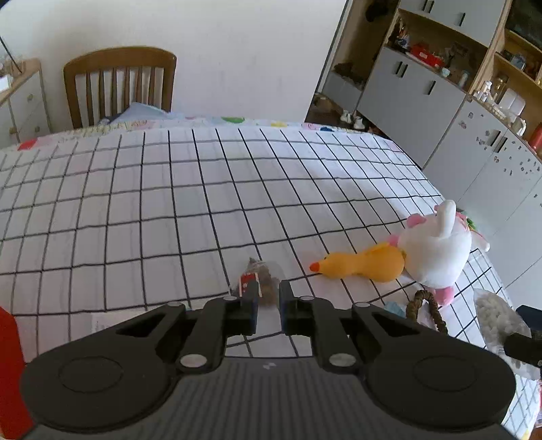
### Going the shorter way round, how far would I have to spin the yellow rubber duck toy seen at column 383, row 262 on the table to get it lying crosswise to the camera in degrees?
Approximately 2°

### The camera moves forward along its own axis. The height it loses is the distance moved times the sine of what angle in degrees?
Approximately 47°

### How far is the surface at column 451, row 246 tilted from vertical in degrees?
Approximately 41°

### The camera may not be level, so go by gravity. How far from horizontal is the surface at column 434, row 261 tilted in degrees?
Approximately 72°

